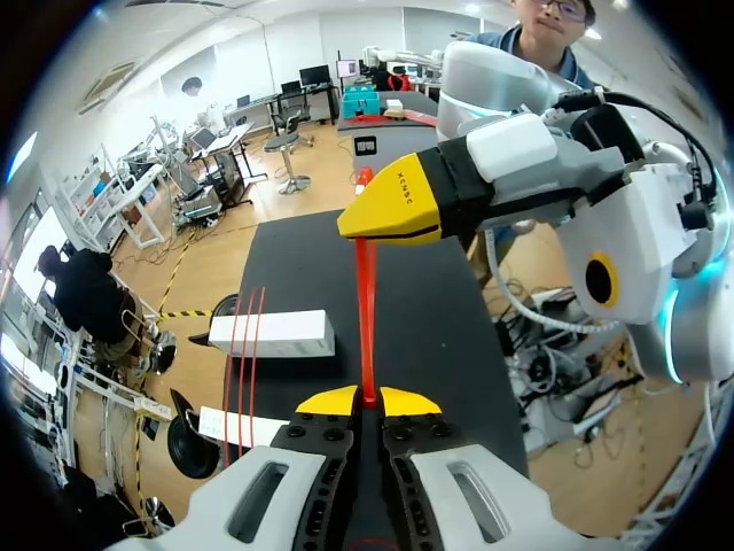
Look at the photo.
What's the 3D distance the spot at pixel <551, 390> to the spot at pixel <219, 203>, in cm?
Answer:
Approximately 322.0 cm.
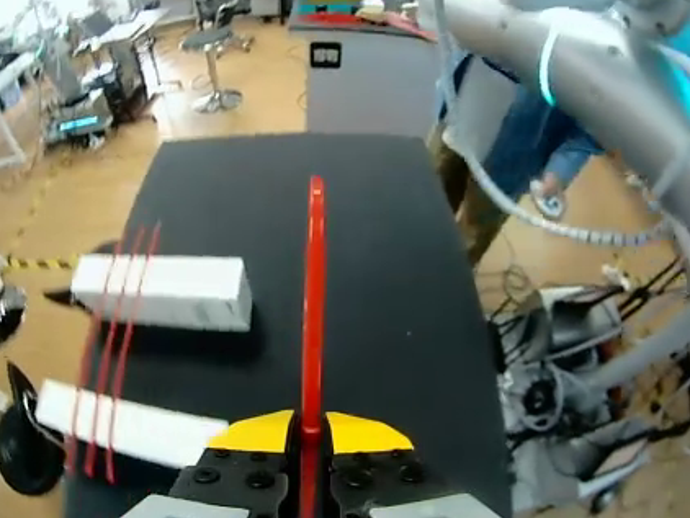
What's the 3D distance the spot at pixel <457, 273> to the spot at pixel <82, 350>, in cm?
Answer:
Approximately 151.4 cm.
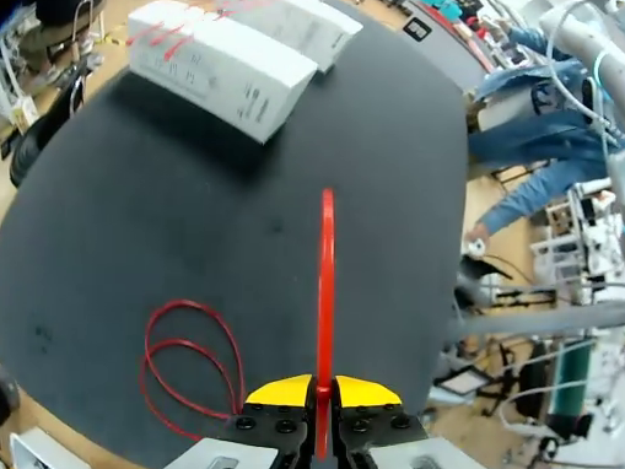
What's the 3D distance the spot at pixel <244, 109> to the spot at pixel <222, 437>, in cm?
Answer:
Approximately 31.6 cm.
